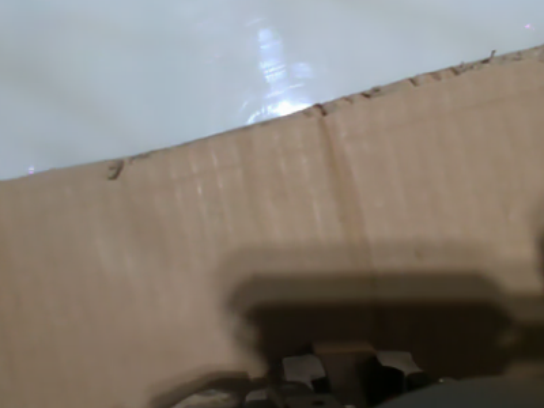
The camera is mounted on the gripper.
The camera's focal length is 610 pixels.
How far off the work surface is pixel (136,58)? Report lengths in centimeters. roughly 0.0 centimetres
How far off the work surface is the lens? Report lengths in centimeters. roughly 22.7 centimetres
